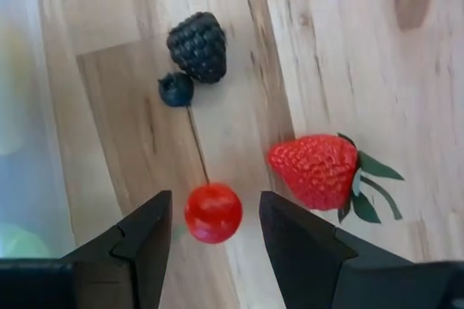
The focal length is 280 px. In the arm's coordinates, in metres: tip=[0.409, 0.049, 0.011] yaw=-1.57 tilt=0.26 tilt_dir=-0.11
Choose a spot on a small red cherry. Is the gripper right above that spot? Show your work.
Small red cherry: at (212, 213)
Spot straight below the gripper: (221, 205)
Offset right in the picture ≈ -0.003 m
Offset up in the picture ≈ -0.003 m
Picture right, in the arm's axes = (cos(yaw), sin(yaw)) = (cos(-1.57), sin(-1.57)) = (0.001, -1.000)
Picture up, in the arm's axes = (-sin(yaw), cos(yaw)) = (1.000, 0.001)
Move = offset right * picture right + offset up * picture up = -0.003 * (0.001, -1.000) + (-0.003) * (1.000, 0.001) = (-0.003, 0.003) m
New position = tip + move = (0.409, 0.049) + (-0.003, 0.003) = (0.406, 0.052) m
Distance to move = sqrt((-0.003)^2 + 0.003^2) = 0.004 m
Lined up (within 0.02 m)? 0.004 < 0.02, so yes
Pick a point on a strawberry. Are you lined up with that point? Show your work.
Strawberry: at (314, 170)
Spot straight below the gripper: (221, 205)
Offset right in the picture ≈ 0.035 m
Offset up in the picture ≈ 0.014 m
Picture right, in the arm's axes = (cos(yaw), sin(yaw)) = (cos(-1.57), sin(-1.57)) = (0.001, -1.000)
Picture up, in the arm's axes = (-sin(yaw), cos(yaw)) = (1.000, 0.001)
Move = offset right * picture right + offset up * picture up = 0.035 * (0.001, -1.000) + 0.014 * (1.000, 0.001) = (0.014, -0.035) m
New position = tip + move = (0.409, 0.049) + (0.014, -0.035) = (0.423, 0.014) m
Distance to move = sqrt(0.014^2 + (-0.035)^2) = 0.038 m
Lined up (within 0.02 m)? 0.038 >= 0.02, so no
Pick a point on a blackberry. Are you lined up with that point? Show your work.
Blackberry: at (198, 34)
Spot straight below the gripper: (221, 205)
Offset right in the picture ≈ -0.009 m
Offset up in the picture ≈ 0.065 m
Picture right, in the arm's axes = (cos(yaw), sin(yaw)) = (cos(-1.57), sin(-1.57)) = (0.001, -1.000)
Picture up, in the arm's axes = (-sin(yaw), cos(yaw)) = (1.000, 0.001)
Move = offset right * picture right + offset up * picture up = -0.009 * (0.001, -1.000) + 0.065 * (1.000, 0.001) = (0.065, 0.009) m
New position = tip + move = (0.409, 0.049) + (0.065, 0.009) = (0.474, 0.058) m
Distance to move = sqrt(0.065^2 + 0.009^2) = 0.066 m
Lined up (within 0.02 m)? 0.066 >= 0.02, so no
